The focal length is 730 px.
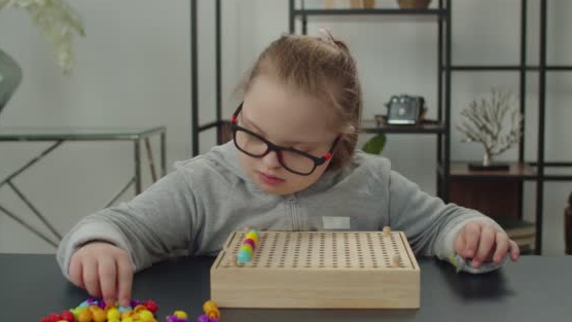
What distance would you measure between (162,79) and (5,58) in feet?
2.30

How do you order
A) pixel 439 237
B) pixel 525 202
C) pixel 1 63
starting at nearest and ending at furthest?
pixel 439 237, pixel 1 63, pixel 525 202

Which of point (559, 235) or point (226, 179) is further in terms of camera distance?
point (559, 235)

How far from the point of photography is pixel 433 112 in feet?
10.0

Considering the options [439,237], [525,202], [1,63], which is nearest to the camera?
[439,237]

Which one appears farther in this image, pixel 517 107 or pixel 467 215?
pixel 517 107

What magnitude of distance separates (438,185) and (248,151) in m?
2.12

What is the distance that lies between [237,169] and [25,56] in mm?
2242

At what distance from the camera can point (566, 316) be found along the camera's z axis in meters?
0.70

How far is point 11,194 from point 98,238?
2.53m

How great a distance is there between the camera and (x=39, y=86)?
314 centimetres

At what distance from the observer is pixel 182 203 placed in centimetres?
116

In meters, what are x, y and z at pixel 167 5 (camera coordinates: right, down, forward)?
(-0.50, -0.65, 3.06)

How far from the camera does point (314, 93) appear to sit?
102 centimetres

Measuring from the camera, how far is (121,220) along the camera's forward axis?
3.34 feet

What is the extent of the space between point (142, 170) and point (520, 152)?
62.7 inches

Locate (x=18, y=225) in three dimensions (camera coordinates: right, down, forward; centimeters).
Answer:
(-121, 29, 328)

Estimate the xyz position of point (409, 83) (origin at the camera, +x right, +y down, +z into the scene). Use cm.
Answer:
(51, -32, 303)

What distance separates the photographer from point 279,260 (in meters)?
0.75

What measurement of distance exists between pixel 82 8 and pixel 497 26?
1.72 m

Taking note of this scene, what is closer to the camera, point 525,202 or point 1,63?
point 1,63

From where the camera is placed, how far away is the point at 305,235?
0.91 m

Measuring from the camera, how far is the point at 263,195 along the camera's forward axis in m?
1.19
